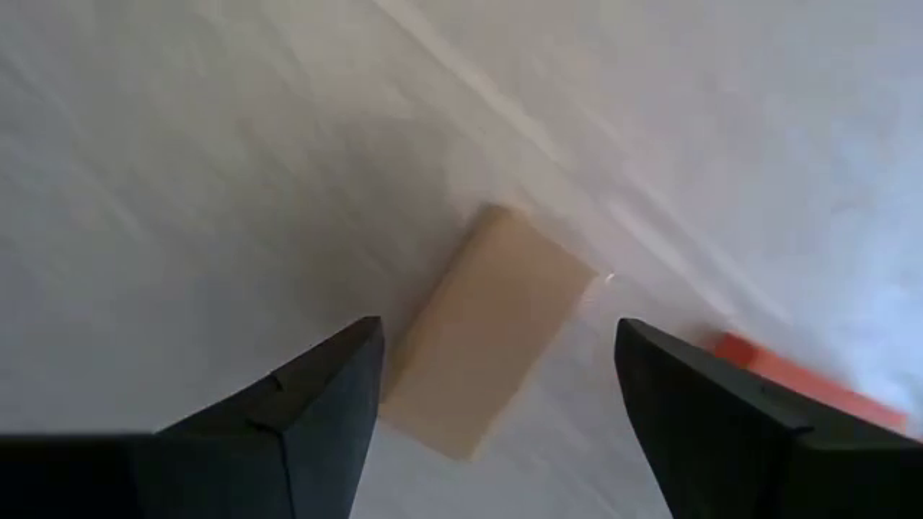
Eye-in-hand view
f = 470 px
the natural wood block at <501, 303> length estimate (m) = 0.062
the natural wood block at <501, 303> span across (m) = 0.032
